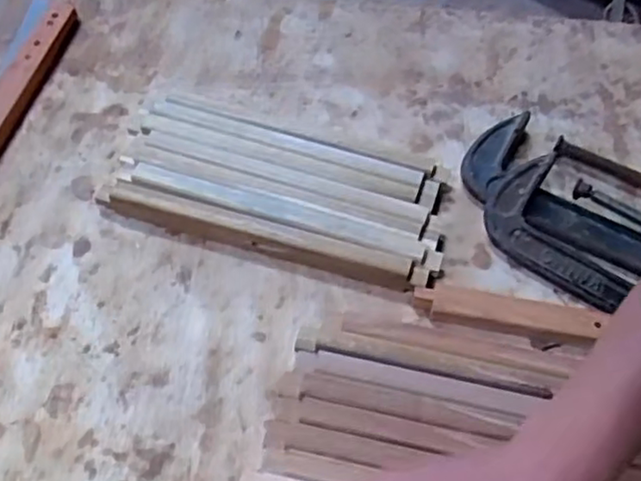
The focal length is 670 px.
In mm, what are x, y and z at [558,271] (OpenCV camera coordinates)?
(217, 28, 602)

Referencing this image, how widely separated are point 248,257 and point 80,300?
0.149 meters

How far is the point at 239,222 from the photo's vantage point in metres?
0.611

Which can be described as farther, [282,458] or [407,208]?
[407,208]

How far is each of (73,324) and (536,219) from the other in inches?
16.94

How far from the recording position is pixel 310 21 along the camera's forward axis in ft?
2.658

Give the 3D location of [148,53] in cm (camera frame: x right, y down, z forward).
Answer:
(-19.6, -21.3, 77.6)

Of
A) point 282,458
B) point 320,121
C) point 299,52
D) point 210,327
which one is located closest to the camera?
point 282,458

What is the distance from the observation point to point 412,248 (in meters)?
0.599

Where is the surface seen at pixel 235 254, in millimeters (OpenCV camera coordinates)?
(-78, 13, 622)

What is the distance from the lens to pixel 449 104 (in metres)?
0.737

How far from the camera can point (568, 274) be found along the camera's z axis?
59.9cm

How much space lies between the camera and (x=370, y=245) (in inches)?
23.58

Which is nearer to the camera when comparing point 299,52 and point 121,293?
point 121,293

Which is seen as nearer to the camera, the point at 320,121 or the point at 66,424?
the point at 66,424

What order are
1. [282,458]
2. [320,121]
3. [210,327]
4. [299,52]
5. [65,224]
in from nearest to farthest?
1. [282,458]
2. [210,327]
3. [65,224]
4. [320,121]
5. [299,52]

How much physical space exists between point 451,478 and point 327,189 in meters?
0.322

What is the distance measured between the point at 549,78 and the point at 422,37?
0.522ft

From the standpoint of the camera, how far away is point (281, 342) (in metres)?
0.572

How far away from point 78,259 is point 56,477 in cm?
19.4

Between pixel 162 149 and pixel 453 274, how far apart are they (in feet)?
0.994

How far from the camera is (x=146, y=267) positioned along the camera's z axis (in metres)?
0.614

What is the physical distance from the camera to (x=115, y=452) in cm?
52.2
